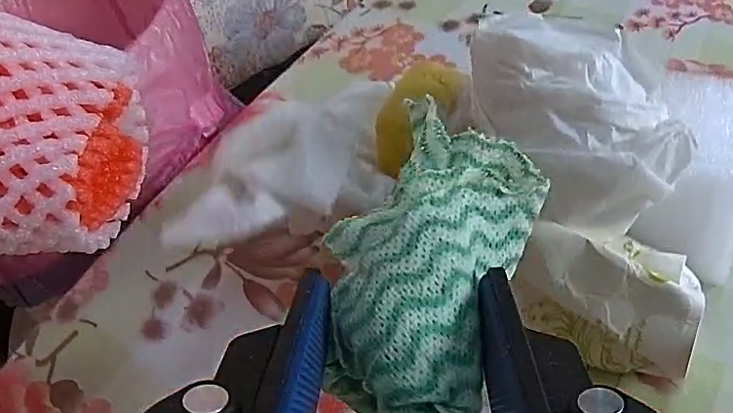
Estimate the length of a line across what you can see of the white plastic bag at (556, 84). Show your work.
Real span ≈ 7.6 cm
Opposite edges: (505, 15), (647, 207)
Apparent span = sqrt((647 - 505)^2 + (207 - 15)^2) = 239 px
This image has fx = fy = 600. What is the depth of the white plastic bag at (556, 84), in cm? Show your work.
Distance from the camera = focal length * real span / apparent span = 600 * 7.6 / 239 = 19.1 cm
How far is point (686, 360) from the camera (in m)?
0.17
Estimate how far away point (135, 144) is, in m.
0.18
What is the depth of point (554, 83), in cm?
17.7
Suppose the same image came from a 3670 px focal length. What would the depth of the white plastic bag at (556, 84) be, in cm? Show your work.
Distance from the camera = focal length * real span / apparent span = 3670 * 7.6 / 239 = 116.7 cm
